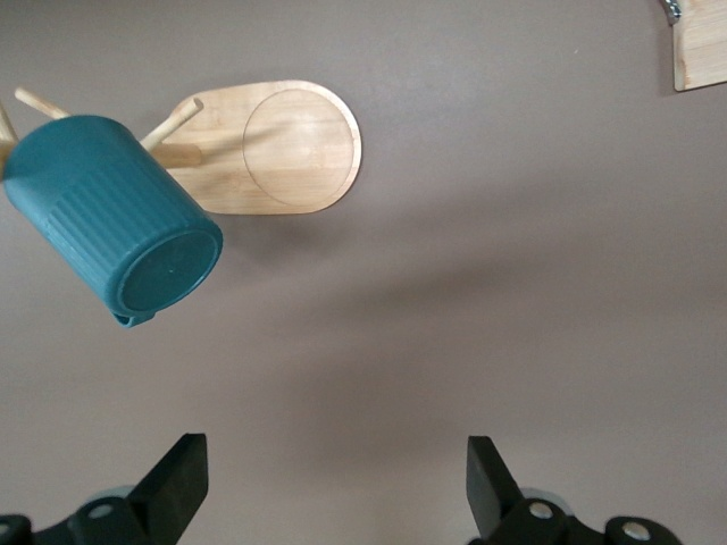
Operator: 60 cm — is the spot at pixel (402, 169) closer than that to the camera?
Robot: Yes.
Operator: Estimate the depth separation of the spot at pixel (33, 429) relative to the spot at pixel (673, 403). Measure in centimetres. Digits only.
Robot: 9.3
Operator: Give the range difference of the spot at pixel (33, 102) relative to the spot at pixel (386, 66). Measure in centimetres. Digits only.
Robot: -11.6
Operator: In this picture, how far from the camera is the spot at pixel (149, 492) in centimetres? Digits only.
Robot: 11.4
